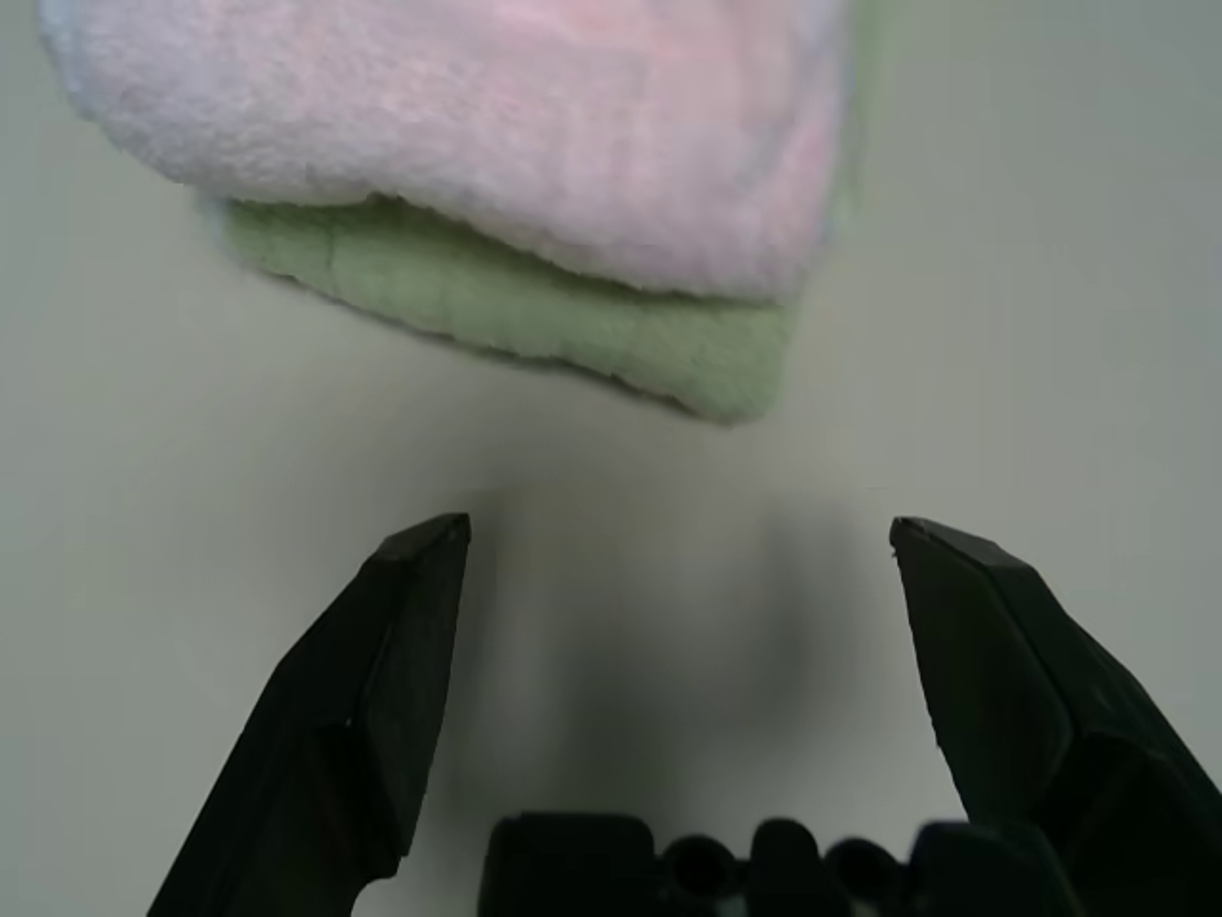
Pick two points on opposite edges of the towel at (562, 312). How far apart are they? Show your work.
True span ≈ 12.6 cm
Opposite edges: (223, 221), (780, 371)
Span in pixels = √((780 - 223)² + (371 - 221)²) = 577 px
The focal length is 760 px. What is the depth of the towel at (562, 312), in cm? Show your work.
Distance from the camera = focal length × true span / span in pixels = 760 × 12.6 / 577 = 16.6 cm
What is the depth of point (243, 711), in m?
0.158
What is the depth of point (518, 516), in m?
0.177
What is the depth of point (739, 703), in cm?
17.0
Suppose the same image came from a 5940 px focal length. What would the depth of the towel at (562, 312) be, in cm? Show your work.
Distance from the camera = focal length × true span / span in pixels = 5940 × 12.6 / 577 = 129.7 cm
